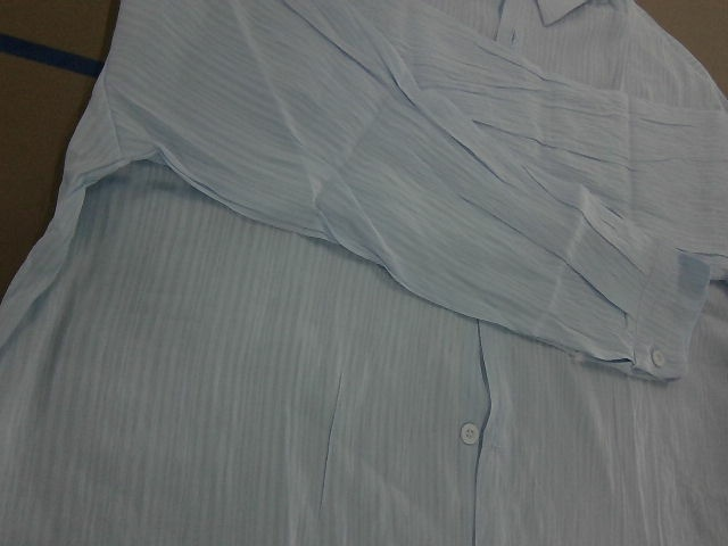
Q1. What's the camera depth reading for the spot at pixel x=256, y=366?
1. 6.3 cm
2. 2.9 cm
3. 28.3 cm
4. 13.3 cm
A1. 3.

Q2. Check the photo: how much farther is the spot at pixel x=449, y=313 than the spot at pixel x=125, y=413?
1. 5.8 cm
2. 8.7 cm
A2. 2.

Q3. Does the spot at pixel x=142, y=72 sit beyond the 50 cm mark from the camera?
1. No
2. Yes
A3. 1.

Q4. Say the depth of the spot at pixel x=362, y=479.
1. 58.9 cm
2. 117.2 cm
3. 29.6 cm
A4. 3.

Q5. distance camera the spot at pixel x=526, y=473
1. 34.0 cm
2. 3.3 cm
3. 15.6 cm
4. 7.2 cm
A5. 1.

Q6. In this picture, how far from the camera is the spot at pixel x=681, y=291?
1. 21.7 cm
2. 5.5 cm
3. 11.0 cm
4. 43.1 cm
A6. 4.

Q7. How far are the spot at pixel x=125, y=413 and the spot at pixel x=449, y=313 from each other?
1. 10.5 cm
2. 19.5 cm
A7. 2.

